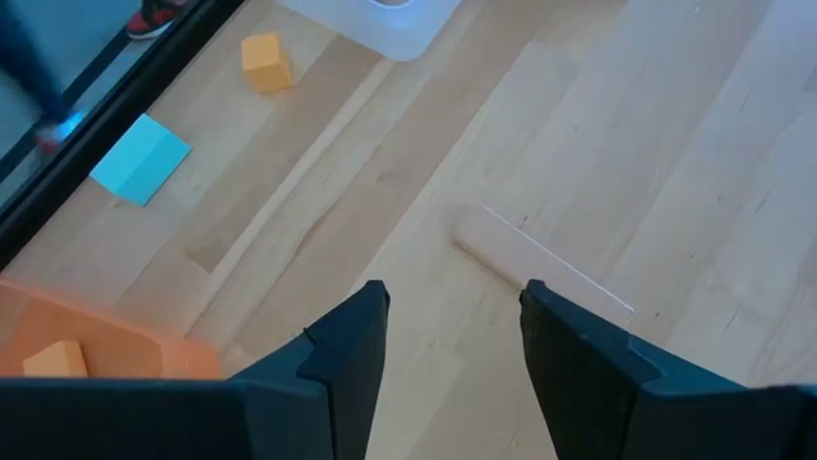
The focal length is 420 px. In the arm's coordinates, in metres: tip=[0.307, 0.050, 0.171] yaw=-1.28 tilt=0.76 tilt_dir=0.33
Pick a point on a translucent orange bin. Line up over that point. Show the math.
Translucent orange bin: pixel (88, 344)
Going straight down, the gripper lands at: (438, 369)
Gap right in the image ~ -0.252 m
Gap up in the image ~ 0.018 m
Image right, in the arm's axes = (cos(yaw), sin(yaw)) = (cos(-1.28), sin(-1.28)) = (0.287, -0.958)
Image up, in the arm's axes = (-sin(yaw), cos(yaw)) = (0.958, 0.287)
Move = gap right * image right + gap up * image up = -0.252 * (0.287, -0.958) + 0.018 * (0.958, 0.287) = (-0.055, 0.247) m
New position = tip + move = (0.307, 0.050) + (-0.055, 0.247) = (0.252, 0.297) m
Distance to move = sqrt((-0.055)**2 + 0.247**2) = 0.253 m
Lined up before the move (within 0.02 m)? 0.253 >= 0.02, so no
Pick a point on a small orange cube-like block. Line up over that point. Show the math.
Small orange cube-like block: pixel (266, 63)
Going straight down, the gripper lands at: (438, 369)
Gap right in the image ~ -0.127 m
Gap up in the image ~ 0.218 m
Image right, in the arm's axes = (cos(yaw), sin(yaw)) = (cos(-1.28), sin(-1.28)) = (0.287, -0.958)
Image up, in the arm's axes = (-sin(yaw), cos(yaw)) = (0.958, 0.287)
Move = gap right * image right + gap up * image up = -0.127 * (0.287, -0.958) + 0.218 * (0.958, 0.287) = (0.172, 0.184) m
New position = tip + move = (0.307, 0.050) + (0.172, 0.184) = (0.479, 0.234) m
Distance to move = sqrt(0.172**2 + 0.184**2) = 0.252 m
Lined up before the move (within 0.02 m)? 0.252 >= 0.02, so no
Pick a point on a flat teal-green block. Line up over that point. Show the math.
Flat teal-green block: pixel (141, 159)
Going straight down, the gripper lands at: (438, 369)
Gap right in the image ~ -0.217 m
Gap up in the image ~ 0.145 m
Image right, in the arm's axes = (cos(yaw), sin(yaw)) = (cos(-1.28), sin(-1.28)) = (0.287, -0.958)
Image up, in the arm's axes = (-sin(yaw), cos(yaw)) = (0.958, 0.287)
Move = gap right * image right + gap up * image up = -0.217 * (0.287, -0.958) + 0.145 * (0.958, 0.287) = (0.077, 0.250) m
New position = tip + move = (0.307, 0.050) + (0.077, 0.250) = (0.384, 0.300) m
Distance to move = sqrt(0.077**2 + 0.250**2) = 0.262 m
Lined up before the move (within 0.02 m)? 0.262 >= 0.02, so no
